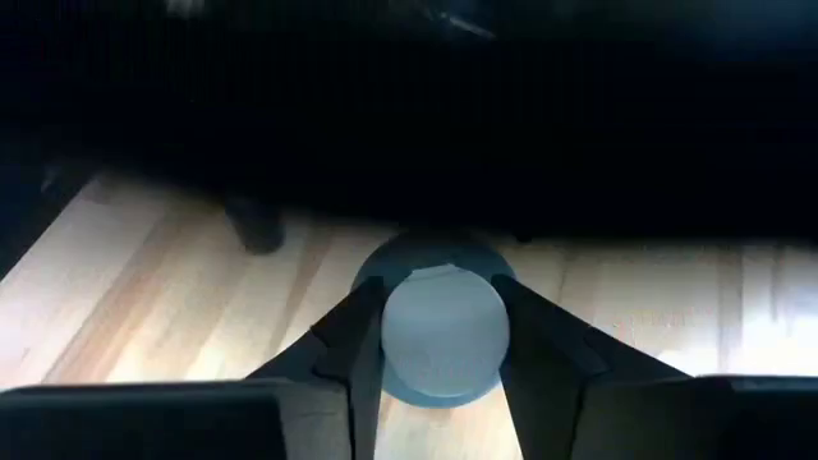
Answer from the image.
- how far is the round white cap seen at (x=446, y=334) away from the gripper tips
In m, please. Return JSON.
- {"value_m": 0.025}
